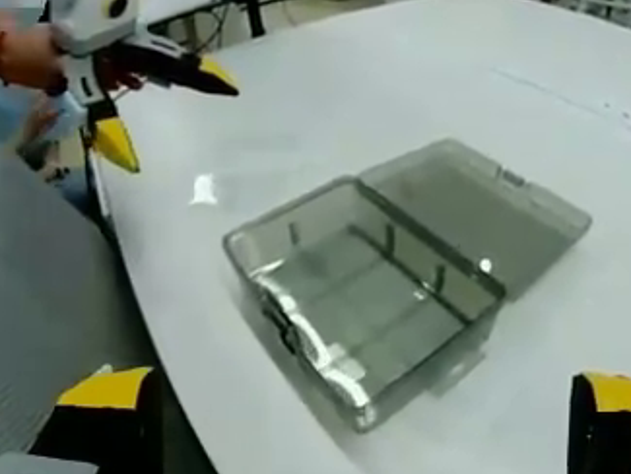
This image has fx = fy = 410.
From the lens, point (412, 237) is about 0.284 meters away.
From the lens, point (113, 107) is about 0.273 meters away.
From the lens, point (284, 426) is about 0.228 meters away.
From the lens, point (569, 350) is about 0.225 meters away.
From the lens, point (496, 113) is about 0.458 meters away.
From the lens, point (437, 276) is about 0.273 meters away.
